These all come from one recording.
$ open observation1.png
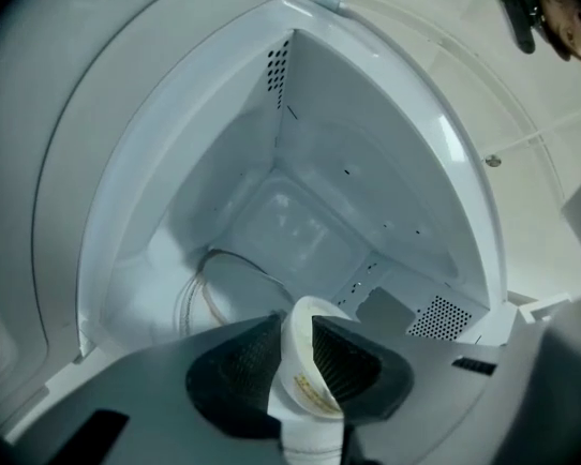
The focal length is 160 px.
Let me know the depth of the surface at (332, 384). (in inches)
2.9 inches
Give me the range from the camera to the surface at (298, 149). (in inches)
6.7 inches
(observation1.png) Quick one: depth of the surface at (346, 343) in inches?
2.5 inches
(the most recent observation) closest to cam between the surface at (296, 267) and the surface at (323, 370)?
the surface at (323, 370)
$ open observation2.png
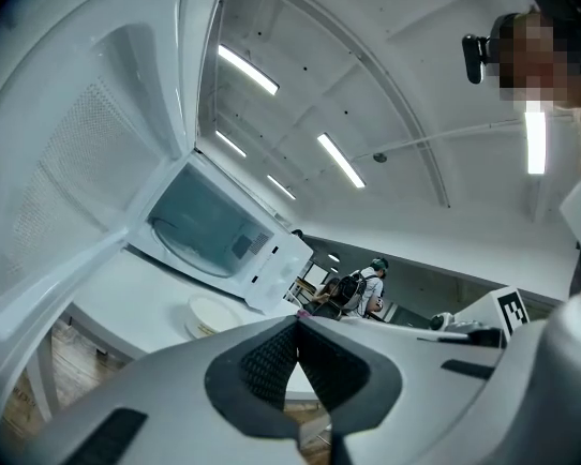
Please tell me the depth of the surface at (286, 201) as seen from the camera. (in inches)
250.5 inches
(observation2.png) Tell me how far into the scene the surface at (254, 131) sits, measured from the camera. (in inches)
172.4 inches
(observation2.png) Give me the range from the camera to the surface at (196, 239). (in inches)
21.6 inches
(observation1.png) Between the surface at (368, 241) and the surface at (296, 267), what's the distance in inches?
6.2 inches
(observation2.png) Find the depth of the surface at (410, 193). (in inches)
114.7 inches
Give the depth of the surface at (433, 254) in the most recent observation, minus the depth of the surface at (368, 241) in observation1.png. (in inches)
81.2 inches
